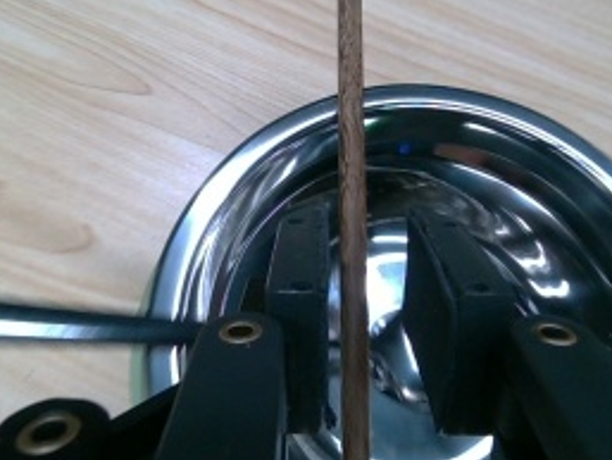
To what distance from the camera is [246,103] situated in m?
0.21

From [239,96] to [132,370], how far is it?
0.11m

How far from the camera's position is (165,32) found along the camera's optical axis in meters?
0.22

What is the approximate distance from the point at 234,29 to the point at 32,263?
12.4cm

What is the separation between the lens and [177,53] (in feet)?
0.72

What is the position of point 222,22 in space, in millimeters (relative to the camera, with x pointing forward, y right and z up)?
(226, -36, 90)

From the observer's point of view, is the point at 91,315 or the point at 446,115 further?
the point at 446,115

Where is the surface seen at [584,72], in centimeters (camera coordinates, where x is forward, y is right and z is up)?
(21.9, 12.1, 6.8)

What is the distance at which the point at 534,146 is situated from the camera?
146 millimetres

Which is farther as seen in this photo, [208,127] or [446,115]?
[208,127]

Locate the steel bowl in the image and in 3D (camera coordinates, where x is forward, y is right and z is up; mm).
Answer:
(584, 189), at (143, 79, 11)

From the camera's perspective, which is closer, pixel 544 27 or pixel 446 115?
pixel 446 115

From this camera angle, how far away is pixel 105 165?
19.8 cm

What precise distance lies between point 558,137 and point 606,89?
3.82 inches

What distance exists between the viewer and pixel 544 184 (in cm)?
14.9

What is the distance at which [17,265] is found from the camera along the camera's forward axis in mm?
182

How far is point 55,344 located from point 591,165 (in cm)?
17.3

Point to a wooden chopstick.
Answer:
(351, 129)

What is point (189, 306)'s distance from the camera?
4.96 inches
